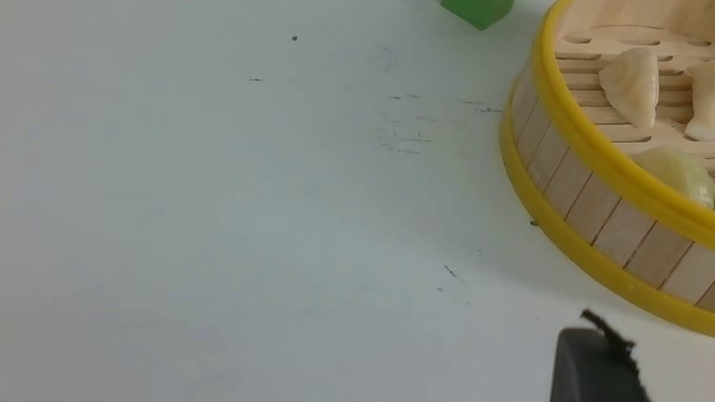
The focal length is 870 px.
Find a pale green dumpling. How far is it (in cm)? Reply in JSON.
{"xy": [670, 163], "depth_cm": 44.2}
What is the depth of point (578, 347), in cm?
10.5
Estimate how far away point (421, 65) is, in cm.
53.0
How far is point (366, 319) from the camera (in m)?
0.39
